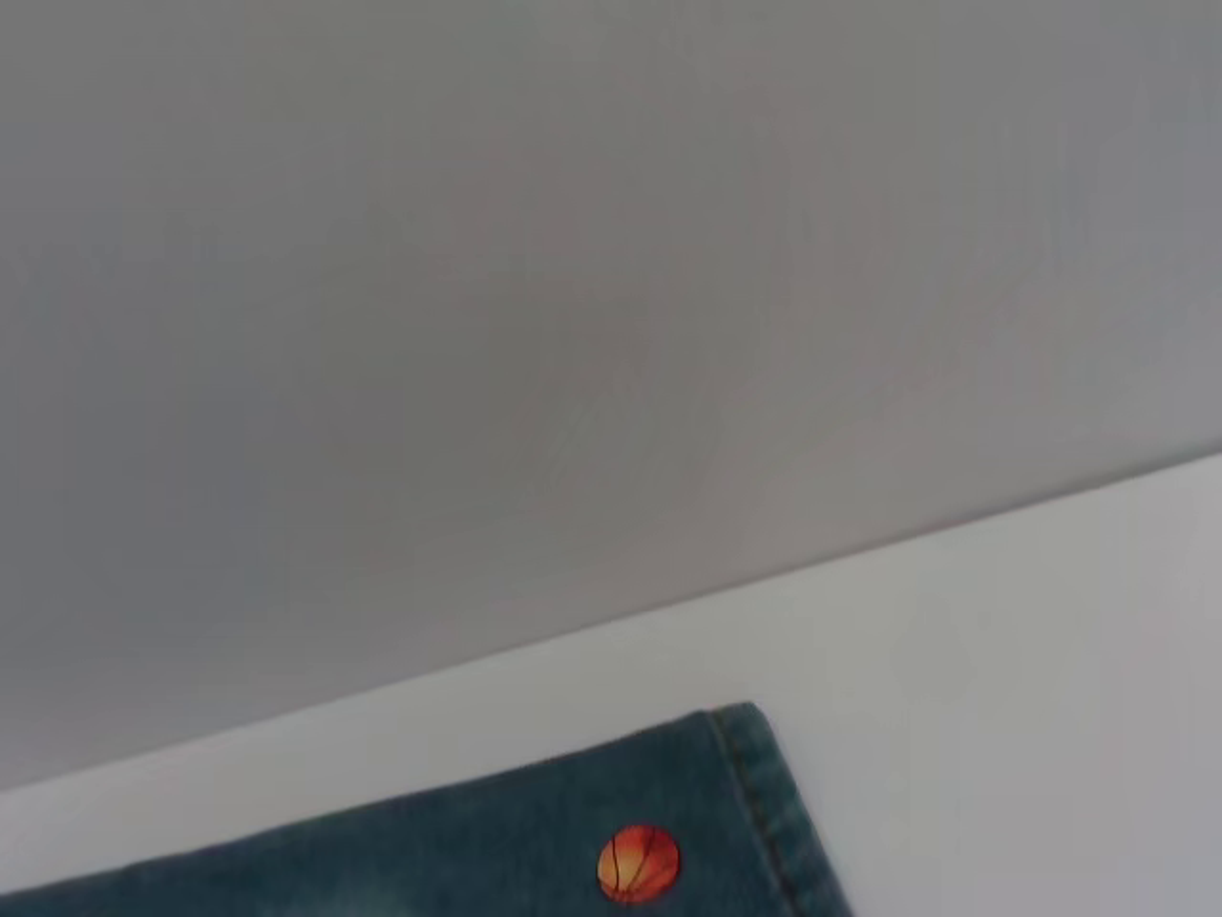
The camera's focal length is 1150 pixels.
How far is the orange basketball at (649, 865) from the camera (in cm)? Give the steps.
Actual span ≈ 2.8 cm
Opposite edges: (598, 865), (680, 865)
Apparent span = 680 − 598 = 82 px
Depth = focal length × actual span / apparent span = 1150 × 2.8 / 82 = 39.3 cm
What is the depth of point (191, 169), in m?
0.340
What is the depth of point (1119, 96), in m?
0.366
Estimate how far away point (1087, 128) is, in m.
0.372
